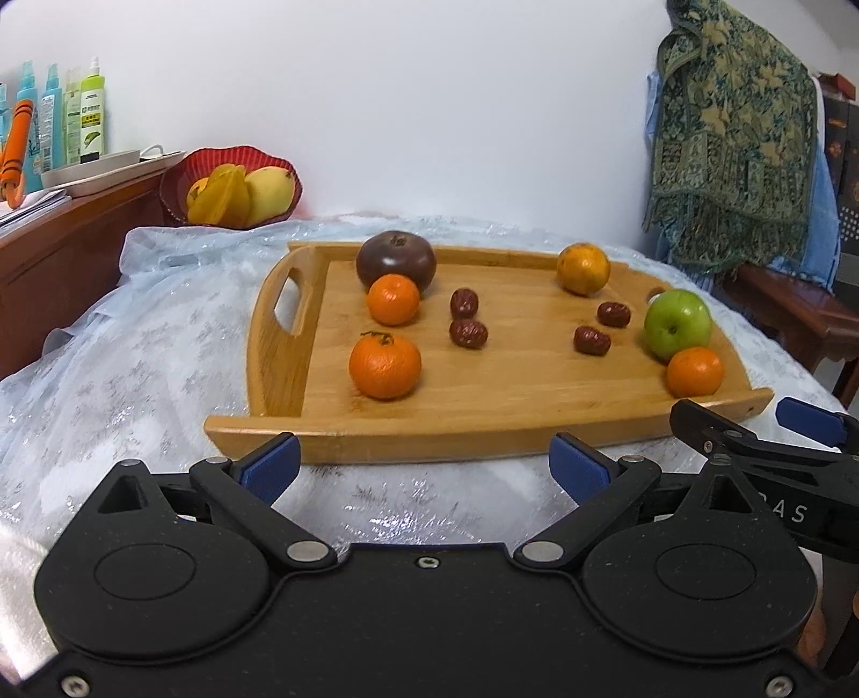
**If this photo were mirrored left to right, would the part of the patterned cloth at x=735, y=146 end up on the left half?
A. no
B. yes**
B

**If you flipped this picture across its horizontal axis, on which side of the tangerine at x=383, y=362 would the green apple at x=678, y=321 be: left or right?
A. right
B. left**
A

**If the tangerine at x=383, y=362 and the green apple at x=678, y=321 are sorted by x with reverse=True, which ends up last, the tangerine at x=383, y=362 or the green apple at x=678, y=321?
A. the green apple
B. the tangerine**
B

